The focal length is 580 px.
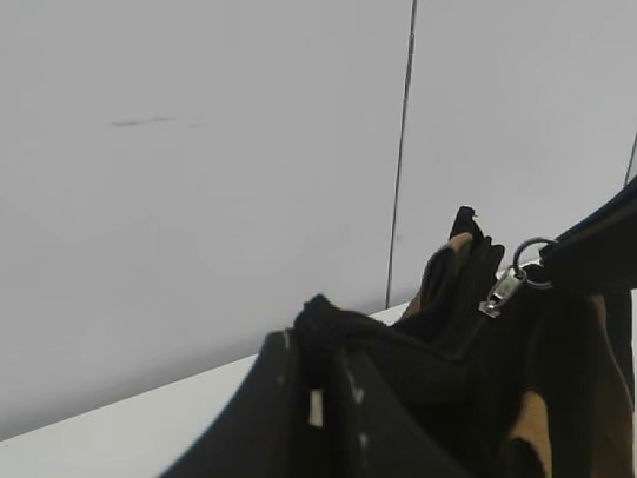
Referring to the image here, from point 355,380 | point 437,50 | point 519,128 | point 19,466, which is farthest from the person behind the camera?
point 519,128

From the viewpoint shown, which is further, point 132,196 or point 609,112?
point 609,112

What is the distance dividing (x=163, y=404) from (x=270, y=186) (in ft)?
0.667

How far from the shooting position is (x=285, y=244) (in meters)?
0.537

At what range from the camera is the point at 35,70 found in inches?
14.45

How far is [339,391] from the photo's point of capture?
94 mm

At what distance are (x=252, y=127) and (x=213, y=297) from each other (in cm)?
15.6

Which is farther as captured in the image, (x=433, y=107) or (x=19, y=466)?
(x=433, y=107)

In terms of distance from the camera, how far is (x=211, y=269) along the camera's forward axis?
1.654 ft

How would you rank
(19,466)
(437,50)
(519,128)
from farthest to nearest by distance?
1. (519,128)
2. (437,50)
3. (19,466)

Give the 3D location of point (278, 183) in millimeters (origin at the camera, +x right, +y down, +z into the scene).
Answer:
(-35, -49, 505)

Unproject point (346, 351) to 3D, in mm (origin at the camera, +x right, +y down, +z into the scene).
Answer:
(5, 21, 108)

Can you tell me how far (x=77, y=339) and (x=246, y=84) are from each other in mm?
244

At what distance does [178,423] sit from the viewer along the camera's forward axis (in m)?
0.463

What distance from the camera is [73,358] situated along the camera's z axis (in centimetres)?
46.6

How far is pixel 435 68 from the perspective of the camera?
0.547 metres

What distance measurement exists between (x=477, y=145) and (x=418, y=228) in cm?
10.9

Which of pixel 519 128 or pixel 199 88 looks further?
pixel 519 128

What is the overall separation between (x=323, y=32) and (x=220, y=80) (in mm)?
97

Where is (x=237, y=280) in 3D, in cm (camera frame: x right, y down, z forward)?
(-7.4, 3.8, 52.5)

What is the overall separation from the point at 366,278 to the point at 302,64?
24.5cm

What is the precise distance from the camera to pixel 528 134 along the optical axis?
2.172 ft

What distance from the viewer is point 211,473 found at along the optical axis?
0.232 ft
